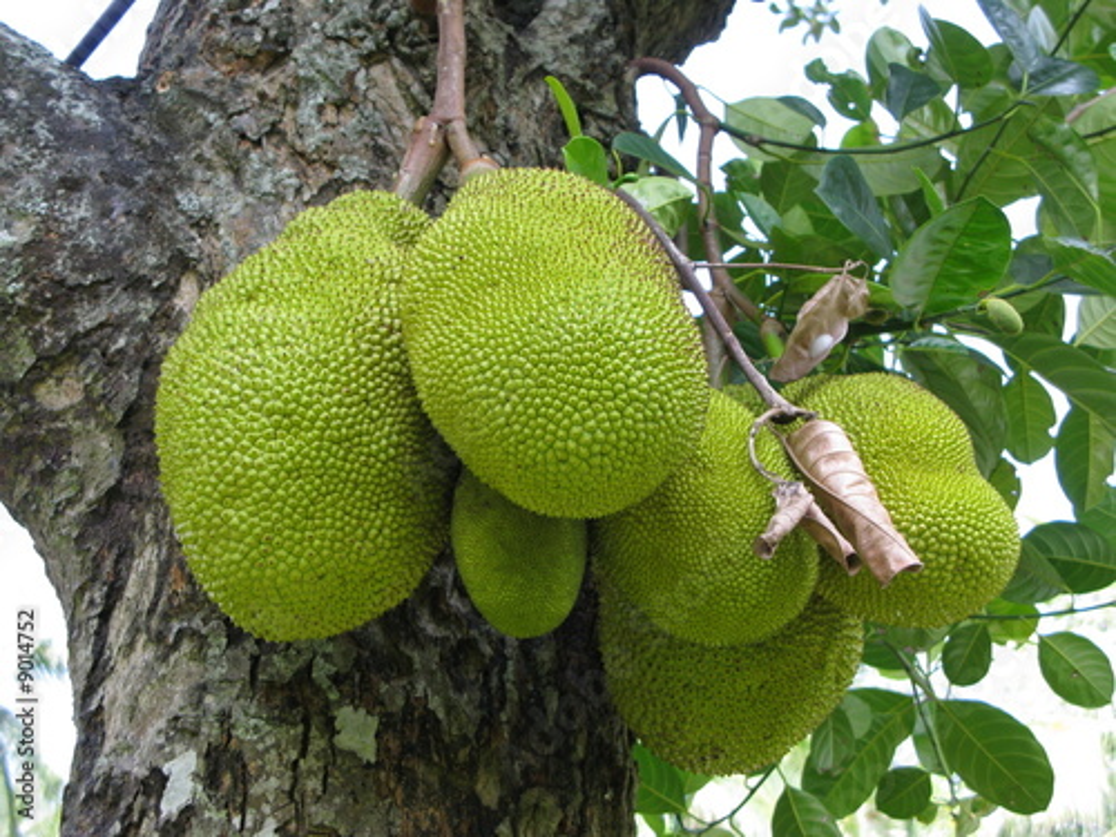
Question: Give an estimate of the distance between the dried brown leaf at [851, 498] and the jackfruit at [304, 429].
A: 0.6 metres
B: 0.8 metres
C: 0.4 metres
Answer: C: 0.4 metres

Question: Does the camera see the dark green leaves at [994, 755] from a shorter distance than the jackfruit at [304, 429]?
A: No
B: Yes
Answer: A: No

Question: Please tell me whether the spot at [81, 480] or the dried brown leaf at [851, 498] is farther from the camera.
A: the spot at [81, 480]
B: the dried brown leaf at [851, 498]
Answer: A: the spot at [81, 480]

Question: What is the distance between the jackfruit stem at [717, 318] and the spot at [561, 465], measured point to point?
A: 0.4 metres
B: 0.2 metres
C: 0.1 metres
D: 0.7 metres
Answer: B: 0.2 metres

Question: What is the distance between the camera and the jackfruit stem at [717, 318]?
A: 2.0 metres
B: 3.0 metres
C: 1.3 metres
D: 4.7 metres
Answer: C: 1.3 metres

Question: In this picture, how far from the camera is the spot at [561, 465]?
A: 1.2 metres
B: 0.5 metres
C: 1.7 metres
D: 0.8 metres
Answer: A: 1.2 metres

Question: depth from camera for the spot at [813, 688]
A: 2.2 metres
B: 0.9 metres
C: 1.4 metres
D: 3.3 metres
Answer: C: 1.4 metres

